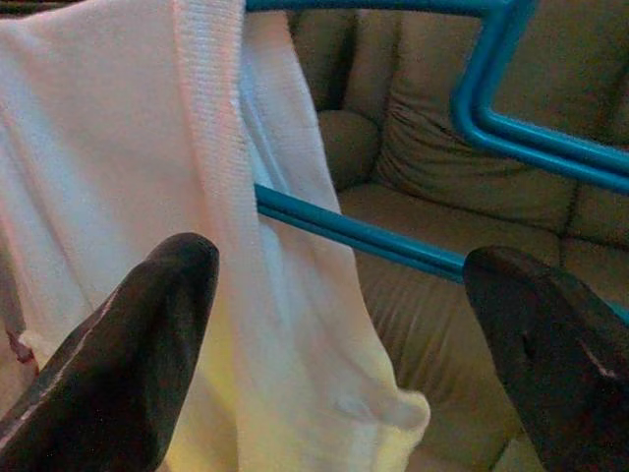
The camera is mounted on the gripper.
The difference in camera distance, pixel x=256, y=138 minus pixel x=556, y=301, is six centimetres.
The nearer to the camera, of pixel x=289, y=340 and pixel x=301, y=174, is pixel x=301, y=174.
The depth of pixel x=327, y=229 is thirteen centimetres.
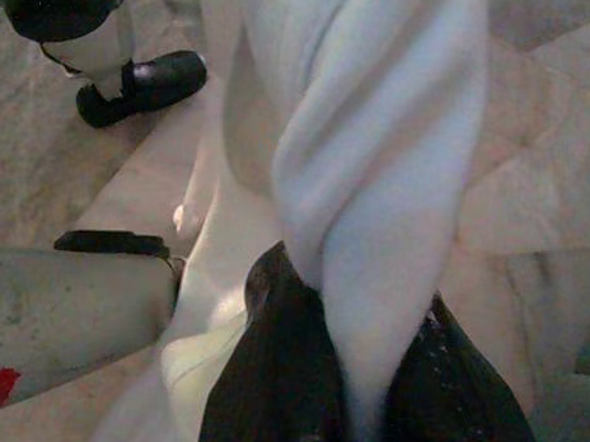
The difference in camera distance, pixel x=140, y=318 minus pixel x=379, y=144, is twenty-five centimetres.
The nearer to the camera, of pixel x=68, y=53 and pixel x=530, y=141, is pixel x=68, y=53.
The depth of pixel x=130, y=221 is sixty-nine centimetres.
